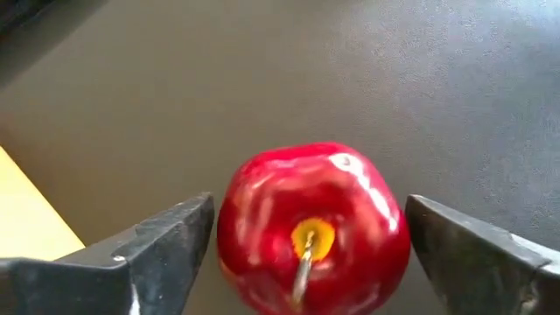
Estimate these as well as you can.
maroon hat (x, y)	not in the image
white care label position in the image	no white care label in this image
finger-to-apple seen at (312,229) gap (inches)	0.8
